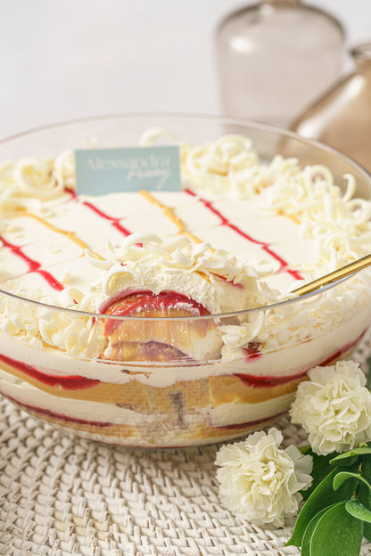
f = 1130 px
Please compare the green leaf seen at [320, 503] and the teal label card and say which is nearer to the camera. Answer: green leaf
Please compare the point at [46, 264] and the point at [107, 332] and say which is nearer to the camera. Answer: point at [107, 332]
Please compare the white carnation flower seen at [262, 478] and the point at [52, 181] and say which is nearer to the camera. Answer: white carnation flower seen at [262, 478]
Tell me the distance from the viewpoint to the point at [226, 364]. Answer in inches. Number only. Answer: 22.2
What is the true 3D distance from the green leaf seen at [320, 503] to the white carnation flower seen at [262, 478]? Answer in inches. Number only. Answer: 1.3
